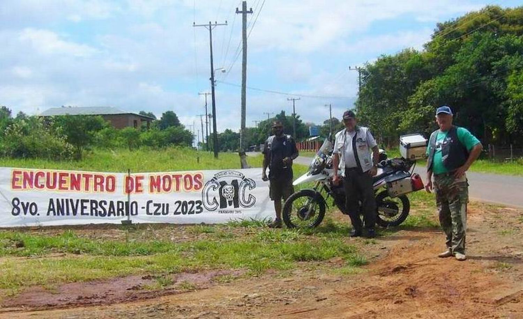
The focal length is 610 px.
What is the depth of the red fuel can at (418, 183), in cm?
946.1
